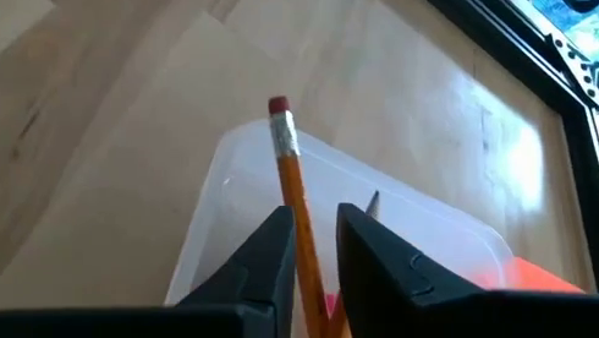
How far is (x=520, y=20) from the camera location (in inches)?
14.79

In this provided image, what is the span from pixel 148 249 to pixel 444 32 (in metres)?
0.29

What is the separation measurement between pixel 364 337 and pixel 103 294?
79mm

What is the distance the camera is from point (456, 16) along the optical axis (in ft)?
1.10

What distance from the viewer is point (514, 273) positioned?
0.17 m

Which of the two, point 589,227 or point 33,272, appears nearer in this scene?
point 33,272

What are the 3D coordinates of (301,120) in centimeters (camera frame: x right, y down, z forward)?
(0.0, -2.3, 19.2)

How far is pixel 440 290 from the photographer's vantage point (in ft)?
0.20

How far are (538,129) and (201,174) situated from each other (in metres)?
0.31

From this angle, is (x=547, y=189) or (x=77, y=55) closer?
(x=77, y=55)

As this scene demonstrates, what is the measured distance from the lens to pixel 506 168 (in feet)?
0.93

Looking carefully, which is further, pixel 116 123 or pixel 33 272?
pixel 116 123

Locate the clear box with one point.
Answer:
[242,181]

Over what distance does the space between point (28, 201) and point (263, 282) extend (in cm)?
9.0

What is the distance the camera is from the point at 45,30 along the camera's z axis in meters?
0.14

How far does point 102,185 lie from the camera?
0.419ft

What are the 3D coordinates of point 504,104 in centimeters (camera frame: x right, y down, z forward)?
(16.4, -5.2, 32.8)

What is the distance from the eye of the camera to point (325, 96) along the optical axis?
0.21m

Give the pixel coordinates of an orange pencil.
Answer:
[290, 181]
